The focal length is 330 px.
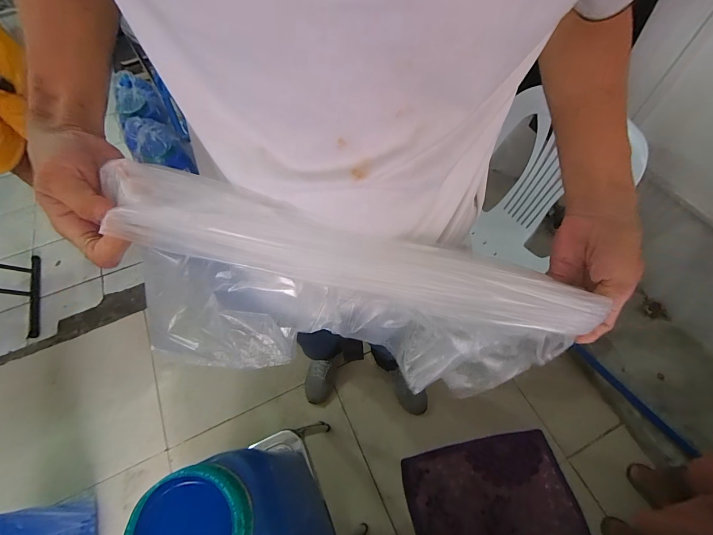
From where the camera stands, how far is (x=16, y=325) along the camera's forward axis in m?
1.45

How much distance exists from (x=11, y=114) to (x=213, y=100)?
1331 millimetres

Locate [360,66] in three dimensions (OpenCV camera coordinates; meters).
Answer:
(0.002, -0.114, 0.189)

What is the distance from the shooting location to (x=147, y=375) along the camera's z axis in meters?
1.28

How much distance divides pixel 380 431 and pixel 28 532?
38.21 inches

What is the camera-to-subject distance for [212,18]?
0.18 m

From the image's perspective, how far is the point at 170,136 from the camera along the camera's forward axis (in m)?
1.34

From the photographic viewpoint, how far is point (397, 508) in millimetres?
1048

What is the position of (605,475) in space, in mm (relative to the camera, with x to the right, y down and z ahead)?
(785, 656, 1057)

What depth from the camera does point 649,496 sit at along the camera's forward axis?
96.5cm

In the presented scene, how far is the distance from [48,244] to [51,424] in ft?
2.86

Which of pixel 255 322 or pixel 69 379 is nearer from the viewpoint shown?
pixel 255 322

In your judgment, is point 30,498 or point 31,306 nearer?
point 30,498

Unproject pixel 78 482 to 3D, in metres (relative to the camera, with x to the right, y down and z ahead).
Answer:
(-0.919, 0.709, 1.106)

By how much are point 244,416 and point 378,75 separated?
1284 millimetres

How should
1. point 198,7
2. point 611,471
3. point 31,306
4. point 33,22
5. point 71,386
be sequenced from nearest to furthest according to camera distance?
1. point 198,7
2. point 33,22
3. point 611,471
4. point 71,386
5. point 31,306

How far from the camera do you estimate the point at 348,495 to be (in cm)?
105.3

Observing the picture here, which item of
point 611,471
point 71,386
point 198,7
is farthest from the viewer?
point 71,386

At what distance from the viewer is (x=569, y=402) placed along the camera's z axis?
1.18 m

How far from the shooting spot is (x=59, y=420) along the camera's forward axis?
1.23m

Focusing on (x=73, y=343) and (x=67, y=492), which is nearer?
(x=67, y=492)

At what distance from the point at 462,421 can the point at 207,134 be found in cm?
119.1

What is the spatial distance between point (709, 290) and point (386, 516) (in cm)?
121.9
